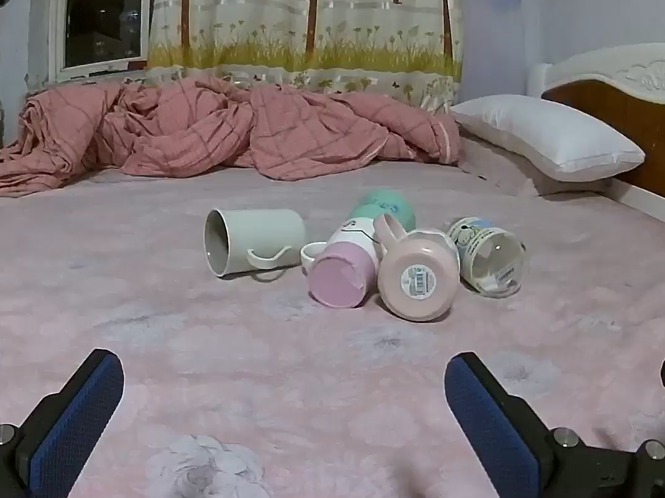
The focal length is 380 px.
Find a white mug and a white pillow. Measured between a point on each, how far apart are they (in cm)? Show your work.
White mug: at (255, 241), depth ≈ 44.6 cm
White pillow: at (544, 133), depth ≈ 81.7 cm
Difference across the image ≈ 79.4 cm
Depth difference = 81.7 - 44.6 = 37.1 cm
Total distance = √(difference across the image² + depth difference²) = √(79.4² + 37.1²) = 87.6 cm
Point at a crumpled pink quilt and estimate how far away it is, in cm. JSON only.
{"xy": [209, 133], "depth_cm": 104.6}
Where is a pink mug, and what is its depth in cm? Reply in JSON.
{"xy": [417, 276], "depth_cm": 35.3}
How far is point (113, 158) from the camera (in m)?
1.11
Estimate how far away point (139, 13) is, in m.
1.38
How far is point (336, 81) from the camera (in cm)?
133.0
